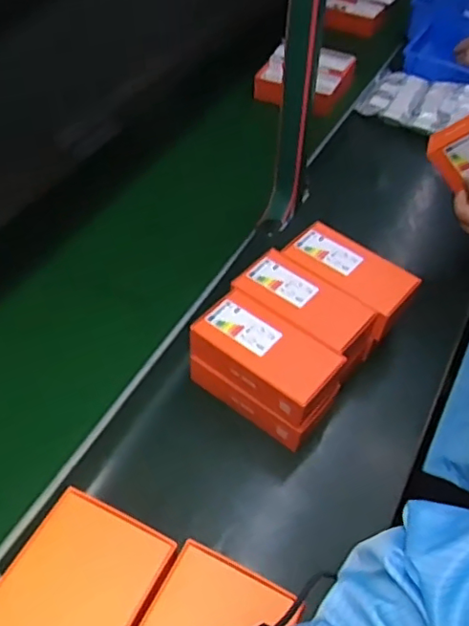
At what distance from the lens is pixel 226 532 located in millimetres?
757

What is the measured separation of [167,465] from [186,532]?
0.283ft

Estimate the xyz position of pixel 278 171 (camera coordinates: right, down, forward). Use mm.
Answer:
(78, -248, 1057)

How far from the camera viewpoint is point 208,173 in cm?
136.0

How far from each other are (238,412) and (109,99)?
2.952 feet

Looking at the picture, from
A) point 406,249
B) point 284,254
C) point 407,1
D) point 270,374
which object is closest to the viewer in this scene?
point 270,374

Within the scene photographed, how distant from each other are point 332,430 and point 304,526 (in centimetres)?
14.1

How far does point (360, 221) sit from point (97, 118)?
634 mm

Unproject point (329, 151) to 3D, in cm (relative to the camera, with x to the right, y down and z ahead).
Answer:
(21.0, -35.8, 133.3)

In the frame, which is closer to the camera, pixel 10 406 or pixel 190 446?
pixel 190 446

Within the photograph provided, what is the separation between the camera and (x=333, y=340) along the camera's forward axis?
795 mm

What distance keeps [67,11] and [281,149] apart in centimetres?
100.9

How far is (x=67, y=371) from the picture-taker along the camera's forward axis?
0.936 metres

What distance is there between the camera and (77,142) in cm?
136.6

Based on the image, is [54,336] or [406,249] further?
[406,249]

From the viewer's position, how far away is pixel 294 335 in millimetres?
802

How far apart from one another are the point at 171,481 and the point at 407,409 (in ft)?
1.315

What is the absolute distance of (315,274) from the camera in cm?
87.2

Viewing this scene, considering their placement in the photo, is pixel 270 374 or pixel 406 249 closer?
pixel 270 374

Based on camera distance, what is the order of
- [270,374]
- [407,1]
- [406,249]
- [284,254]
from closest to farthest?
[270,374] < [284,254] < [406,249] < [407,1]

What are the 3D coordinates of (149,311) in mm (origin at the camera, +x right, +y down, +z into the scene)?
(-133, -3, 937)

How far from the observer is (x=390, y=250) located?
1274 millimetres

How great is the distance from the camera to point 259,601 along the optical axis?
412 mm
